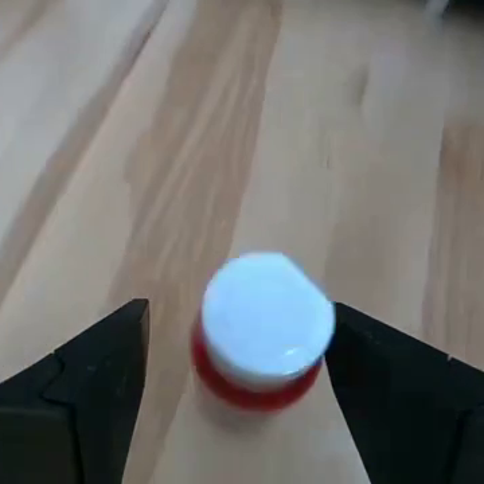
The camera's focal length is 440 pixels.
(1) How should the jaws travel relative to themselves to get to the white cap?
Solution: 0.4 cm to the right; 1.2 cm up; 1.5 cm back
